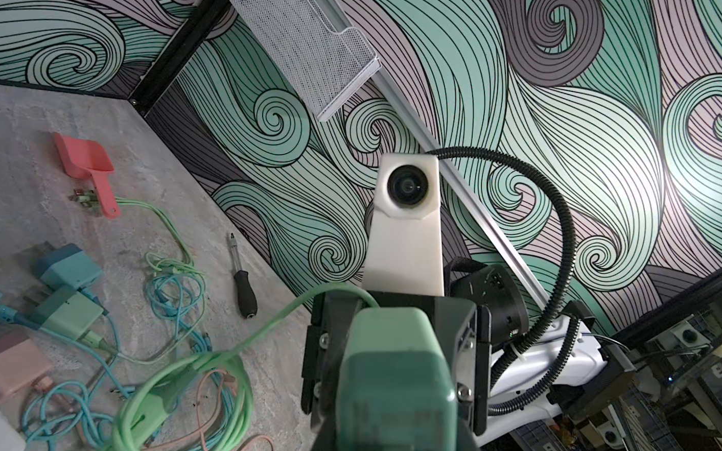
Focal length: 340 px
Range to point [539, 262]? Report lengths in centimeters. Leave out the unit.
70.2

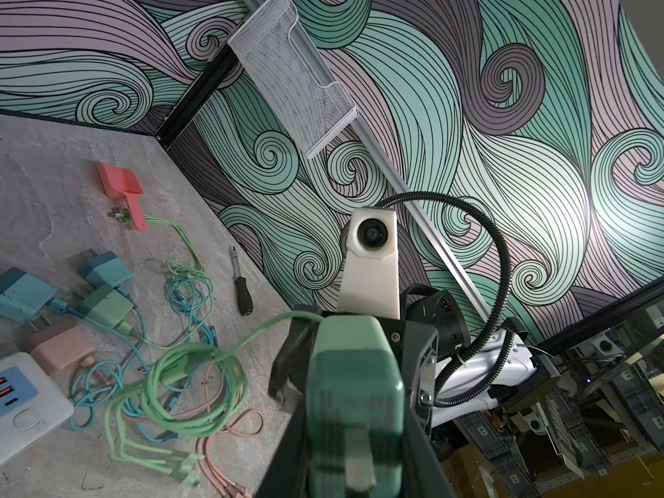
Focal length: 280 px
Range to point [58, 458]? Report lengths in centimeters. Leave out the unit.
29.1

